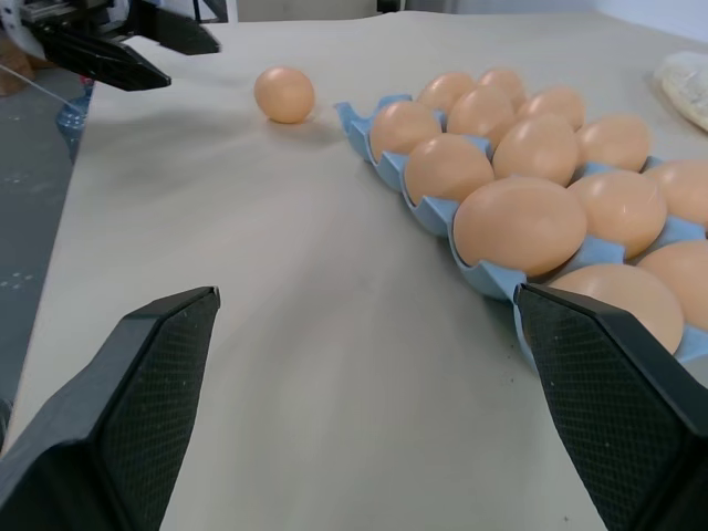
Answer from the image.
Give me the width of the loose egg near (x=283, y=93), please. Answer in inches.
1.8
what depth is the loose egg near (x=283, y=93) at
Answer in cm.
32.0
